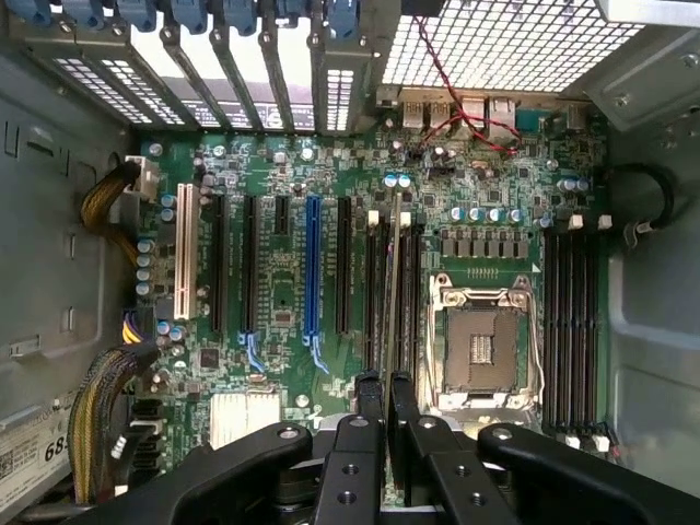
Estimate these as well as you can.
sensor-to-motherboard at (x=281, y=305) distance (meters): 0.287
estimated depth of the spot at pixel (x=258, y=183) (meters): 0.287
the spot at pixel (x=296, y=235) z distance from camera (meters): 0.288
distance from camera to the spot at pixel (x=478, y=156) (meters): 0.296
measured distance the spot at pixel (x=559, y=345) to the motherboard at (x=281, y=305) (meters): 0.191
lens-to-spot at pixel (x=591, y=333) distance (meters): 0.294
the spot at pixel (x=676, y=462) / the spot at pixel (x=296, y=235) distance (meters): 0.258
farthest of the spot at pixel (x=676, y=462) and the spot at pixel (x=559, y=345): spot at pixel (x=559, y=345)
